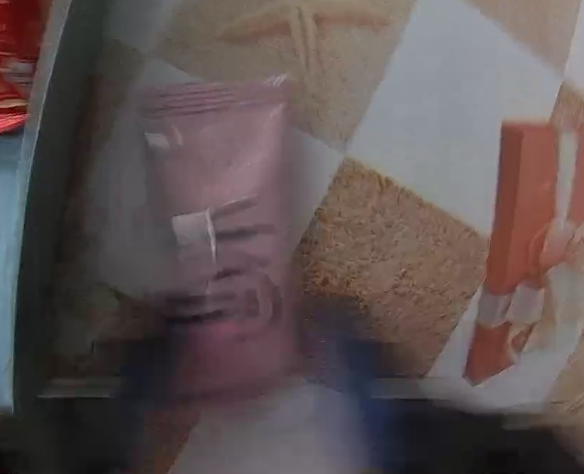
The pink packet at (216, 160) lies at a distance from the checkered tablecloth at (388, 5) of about seven centimetres.
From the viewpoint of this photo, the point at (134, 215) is eleven centimetres away.
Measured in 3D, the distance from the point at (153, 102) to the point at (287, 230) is five centimetres.
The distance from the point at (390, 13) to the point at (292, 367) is eleven centimetres.
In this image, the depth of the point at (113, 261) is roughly twelve centimetres.
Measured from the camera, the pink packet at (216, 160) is eleven centimetres away.
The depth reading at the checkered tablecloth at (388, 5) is twelve centimetres.
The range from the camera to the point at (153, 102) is eleven centimetres.
